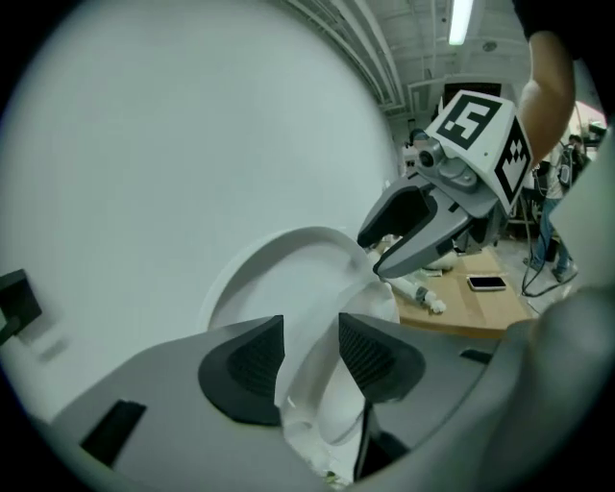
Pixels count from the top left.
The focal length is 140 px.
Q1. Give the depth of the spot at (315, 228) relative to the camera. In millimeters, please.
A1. 206

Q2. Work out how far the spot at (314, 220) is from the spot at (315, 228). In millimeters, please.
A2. 329

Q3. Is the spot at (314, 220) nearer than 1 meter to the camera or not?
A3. Yes.

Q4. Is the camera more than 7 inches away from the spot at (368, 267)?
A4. Yes.

